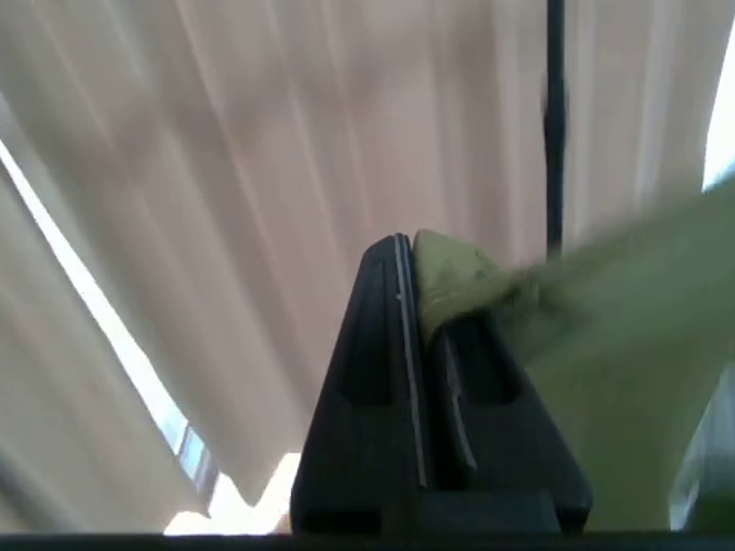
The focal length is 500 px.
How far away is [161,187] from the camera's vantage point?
0.703 m

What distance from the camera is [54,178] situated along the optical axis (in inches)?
24.82

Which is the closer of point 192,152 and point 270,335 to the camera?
point 192,152

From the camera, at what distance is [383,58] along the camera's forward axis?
29.62 inches

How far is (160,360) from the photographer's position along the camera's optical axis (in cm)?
81.9

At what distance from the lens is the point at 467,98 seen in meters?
0.844

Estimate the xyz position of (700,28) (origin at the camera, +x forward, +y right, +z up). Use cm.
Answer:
(98.7, 67.3, 50.1)

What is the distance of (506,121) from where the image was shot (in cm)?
90.1

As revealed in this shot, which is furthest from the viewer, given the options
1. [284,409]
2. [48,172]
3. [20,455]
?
[284,409]

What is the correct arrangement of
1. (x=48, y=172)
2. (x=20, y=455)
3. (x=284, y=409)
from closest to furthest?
(x=48, y=172)
(x=20, y=455)
(x=284, y=409)

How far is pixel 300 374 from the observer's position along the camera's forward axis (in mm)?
960

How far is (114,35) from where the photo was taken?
0.592 metres

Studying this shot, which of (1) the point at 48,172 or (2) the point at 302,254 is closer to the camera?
(1) the point at 48,172

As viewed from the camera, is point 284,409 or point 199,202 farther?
point 284,409

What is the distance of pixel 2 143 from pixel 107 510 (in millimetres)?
688

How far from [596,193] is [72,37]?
1005 mm

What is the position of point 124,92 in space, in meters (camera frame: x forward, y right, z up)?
(0.626, -0.307, 0.232)

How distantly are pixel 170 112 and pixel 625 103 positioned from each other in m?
0.875

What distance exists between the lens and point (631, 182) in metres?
1.129

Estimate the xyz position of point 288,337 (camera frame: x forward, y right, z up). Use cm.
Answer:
(91.3, -14.5, -11.4)

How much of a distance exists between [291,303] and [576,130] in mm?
662

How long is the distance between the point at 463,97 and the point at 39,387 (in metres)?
0.833

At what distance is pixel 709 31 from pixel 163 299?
1.175m
